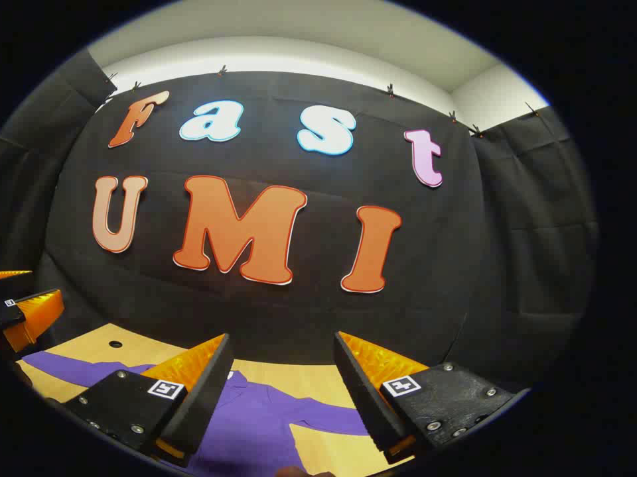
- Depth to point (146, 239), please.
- 468 mm
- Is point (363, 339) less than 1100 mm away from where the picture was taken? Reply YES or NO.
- YES
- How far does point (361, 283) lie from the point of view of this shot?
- 648 mm
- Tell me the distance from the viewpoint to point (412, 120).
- 667 mm
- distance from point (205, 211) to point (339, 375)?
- 775 mm
